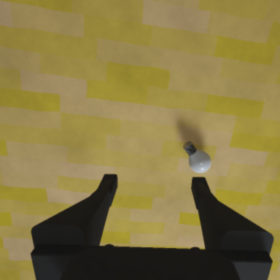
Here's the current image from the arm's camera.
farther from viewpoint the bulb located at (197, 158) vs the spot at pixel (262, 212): spot at pixel (262, 212)
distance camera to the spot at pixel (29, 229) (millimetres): 303
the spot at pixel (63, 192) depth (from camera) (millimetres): 283
